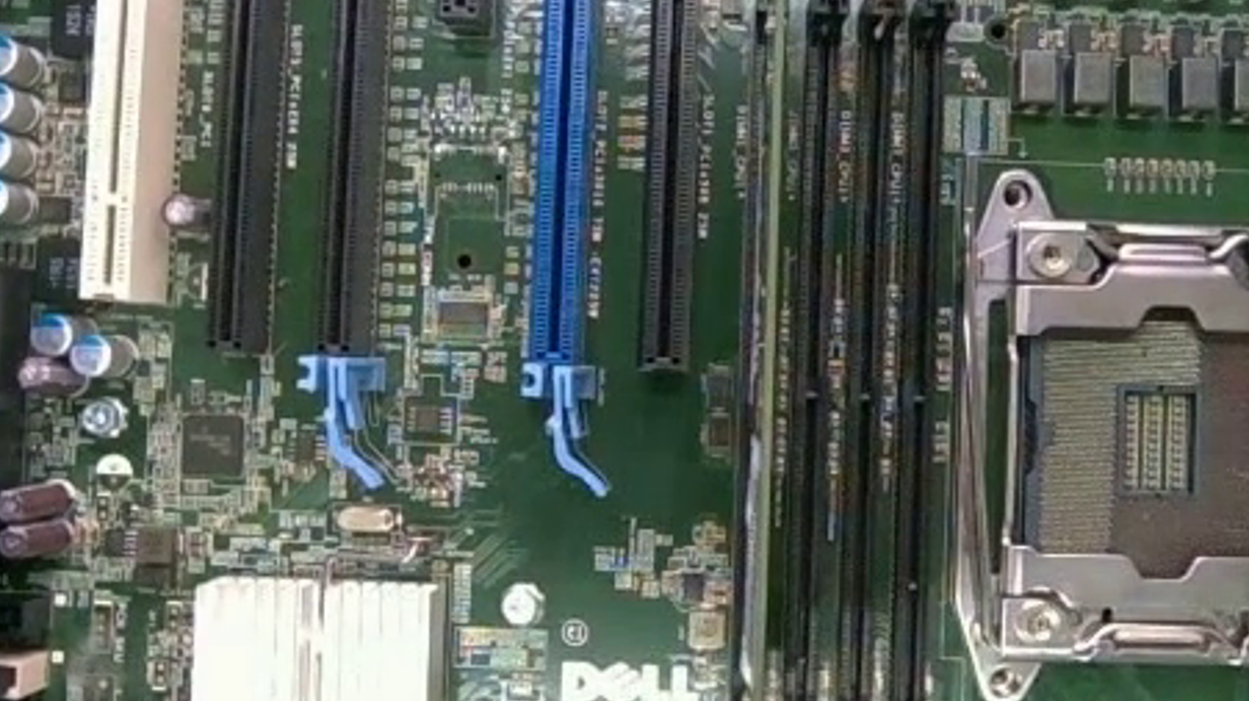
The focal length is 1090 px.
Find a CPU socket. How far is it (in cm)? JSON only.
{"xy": [1161, 494], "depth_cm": 21.0}
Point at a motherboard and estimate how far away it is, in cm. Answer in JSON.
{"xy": [718, 217], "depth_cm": 21.4}
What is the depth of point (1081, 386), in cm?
21.0
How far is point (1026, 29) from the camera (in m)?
0.215
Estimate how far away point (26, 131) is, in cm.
21.2
